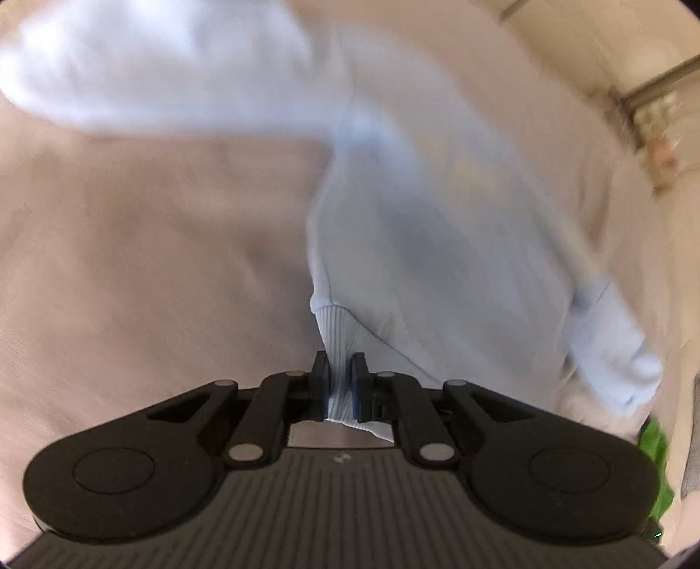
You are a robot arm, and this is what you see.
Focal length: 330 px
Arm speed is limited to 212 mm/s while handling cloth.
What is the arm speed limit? 212 mm/s
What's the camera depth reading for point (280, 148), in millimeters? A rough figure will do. 216mm
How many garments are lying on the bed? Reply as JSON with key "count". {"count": 1}
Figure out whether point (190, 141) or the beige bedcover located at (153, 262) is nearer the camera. the beige bedcover located at (153, 262)
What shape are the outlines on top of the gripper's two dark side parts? Round, slightly oval
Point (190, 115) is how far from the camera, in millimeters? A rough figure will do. 188mm
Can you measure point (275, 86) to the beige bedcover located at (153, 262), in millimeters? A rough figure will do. 172mm
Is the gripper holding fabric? Yes, the gripper is pinching the ribbed edge of the fabric.
